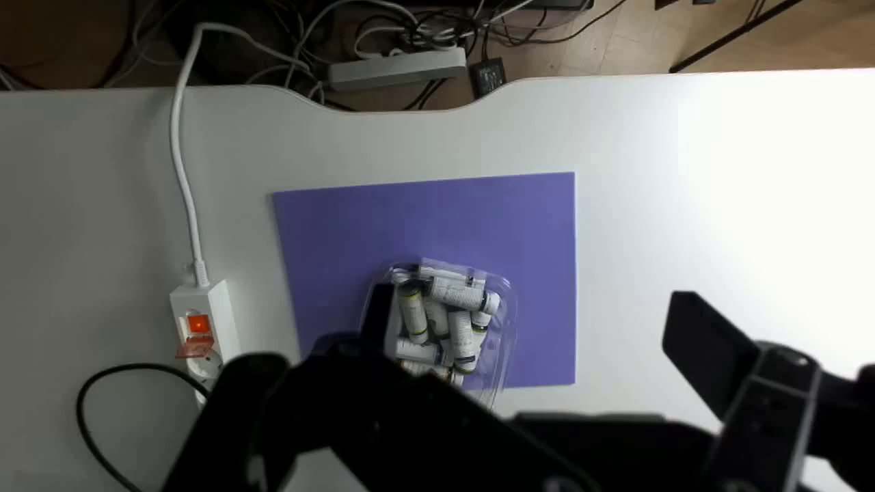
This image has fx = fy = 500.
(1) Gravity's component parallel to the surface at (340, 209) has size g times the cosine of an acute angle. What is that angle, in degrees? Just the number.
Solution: 89
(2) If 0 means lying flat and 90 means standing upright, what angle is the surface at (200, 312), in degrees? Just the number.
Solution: 6
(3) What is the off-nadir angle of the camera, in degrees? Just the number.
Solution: 18
